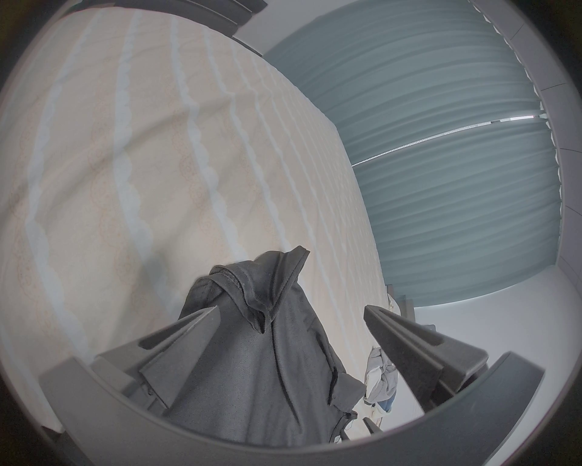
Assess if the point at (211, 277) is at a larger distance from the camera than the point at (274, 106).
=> No
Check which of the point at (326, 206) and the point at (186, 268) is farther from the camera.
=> point at (326, 206)
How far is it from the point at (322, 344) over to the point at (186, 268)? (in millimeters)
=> 232
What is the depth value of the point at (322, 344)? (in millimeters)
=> 219
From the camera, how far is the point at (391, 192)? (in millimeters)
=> 1207
